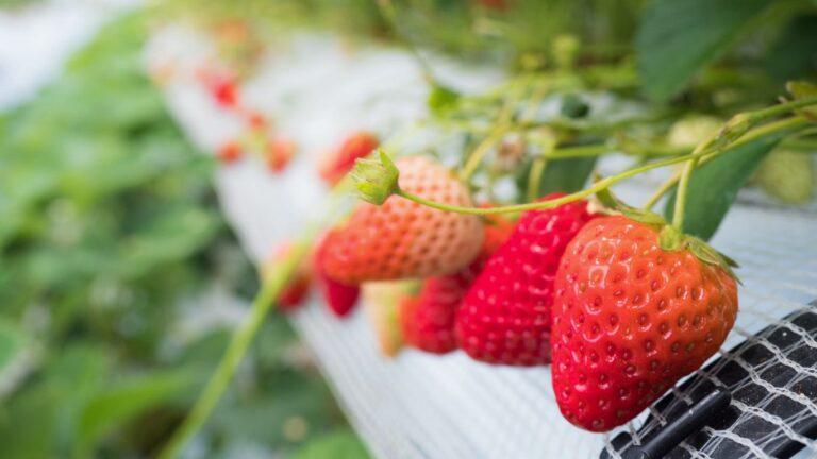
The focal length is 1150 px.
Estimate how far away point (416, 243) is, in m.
0.298
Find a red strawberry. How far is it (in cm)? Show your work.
Location: (631, 320)
Endpoints: (576, 424), (684, 243)
Apparent size = sqrt((684 - 576)^2 + (424 - 243)^2) = 211 px
Real size: about 4.3 cm
Distance = focal length * real size / apparent size = 1150 * 4.3 / 211 = 23.4 cm
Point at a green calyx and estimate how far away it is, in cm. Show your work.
Location: (668, 233)
Endpoints: (596, 193), (739, 279)
Apparent size = sqrt((739 - 596)^2 + (279 - 193)^2) = 167 px
Real size: about 3.4 cm
Distance = focal length * real size / apparent size = 1150 * 3.4 / 167 = 23.4 cm
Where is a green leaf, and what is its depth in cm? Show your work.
Location: (719, 186)
Endpoints: (681, 230), (774, 134)
Apparent size = sqrt((774 - 681)^2 + (230 - 134)^2) = 134 px
Real size: about 3.2 cm
Distance = focal length * real size / apparent size = 1150 * 3.2 / 134 = 27.5 cm
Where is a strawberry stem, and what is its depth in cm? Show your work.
Location: (554, 201)
Endpoints: (397, 194), (703, 152)
Apparent size = sqrt((703 - 397)^2 + (194 - 152)^2) = 309 px
Real size: about 6.2 cm
Distance = focal length * real size / apparent size = 1150 * 6.2 / 309 = 23.1 cm
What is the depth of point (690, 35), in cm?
35.2
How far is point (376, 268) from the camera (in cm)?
30.5
